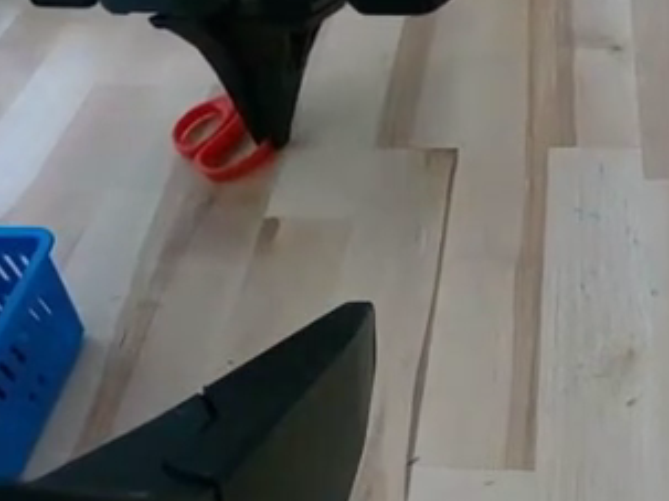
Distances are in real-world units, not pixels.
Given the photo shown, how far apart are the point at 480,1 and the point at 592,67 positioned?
0.090m

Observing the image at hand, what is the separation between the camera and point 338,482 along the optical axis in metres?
0.091

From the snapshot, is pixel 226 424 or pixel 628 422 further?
pixel 628 422

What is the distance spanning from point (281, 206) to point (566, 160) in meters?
0.136

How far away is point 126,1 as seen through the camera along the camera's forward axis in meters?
0.282

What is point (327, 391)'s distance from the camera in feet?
0.279

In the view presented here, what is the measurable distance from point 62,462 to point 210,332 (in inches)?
2.75

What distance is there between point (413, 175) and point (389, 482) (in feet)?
0.473

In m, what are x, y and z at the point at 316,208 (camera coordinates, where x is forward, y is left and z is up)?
(0.344, 0.007, 0.020)

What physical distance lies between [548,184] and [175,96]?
0.218 m

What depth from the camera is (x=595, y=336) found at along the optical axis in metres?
0.267

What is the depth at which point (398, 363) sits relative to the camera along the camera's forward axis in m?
0.285

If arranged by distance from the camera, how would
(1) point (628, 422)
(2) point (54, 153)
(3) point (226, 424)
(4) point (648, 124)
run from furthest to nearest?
(2) point (54, 153)
(4) point (648, 124)
(1) point (628, 422)
(3) point (226, 424)

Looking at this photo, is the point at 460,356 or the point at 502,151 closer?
the point at 460,356

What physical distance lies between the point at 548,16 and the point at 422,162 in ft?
0.415

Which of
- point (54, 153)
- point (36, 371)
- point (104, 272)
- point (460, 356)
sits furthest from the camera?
point (54, 153)

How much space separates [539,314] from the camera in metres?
0.279

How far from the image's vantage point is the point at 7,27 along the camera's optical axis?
1.654 ft

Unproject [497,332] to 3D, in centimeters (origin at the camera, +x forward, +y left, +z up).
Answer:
(28.0, -6.5, -3.3)

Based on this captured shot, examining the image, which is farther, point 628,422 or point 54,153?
point 54,153

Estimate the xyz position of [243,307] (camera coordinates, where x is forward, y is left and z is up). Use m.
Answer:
(0.322, 0.036, -0.024)

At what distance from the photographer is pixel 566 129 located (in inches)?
13.10

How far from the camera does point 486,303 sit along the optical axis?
28.9cm
